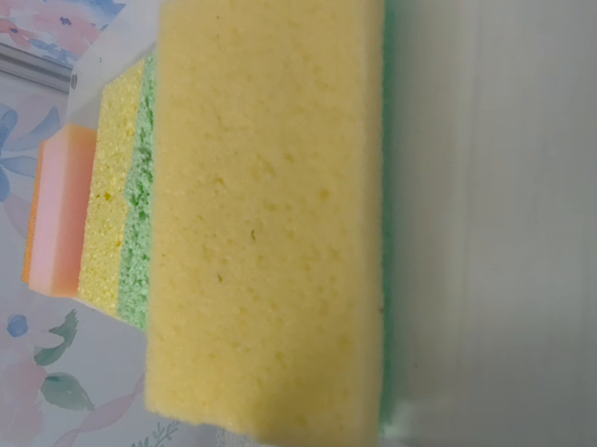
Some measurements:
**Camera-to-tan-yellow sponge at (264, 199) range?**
approximately 103 mm

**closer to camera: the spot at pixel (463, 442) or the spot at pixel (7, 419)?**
the spot at pixel (463, 442)

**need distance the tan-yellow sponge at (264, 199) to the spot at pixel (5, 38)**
approximately 695 mm

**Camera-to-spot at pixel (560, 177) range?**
approximately 77 mm

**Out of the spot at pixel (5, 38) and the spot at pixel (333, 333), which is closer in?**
the spot at pixel (333, 333)

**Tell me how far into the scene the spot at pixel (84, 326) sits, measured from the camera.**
approximately 682 mm

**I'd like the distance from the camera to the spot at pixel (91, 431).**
approximately 671 mm

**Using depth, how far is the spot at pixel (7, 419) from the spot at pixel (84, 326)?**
approximately 155 mm

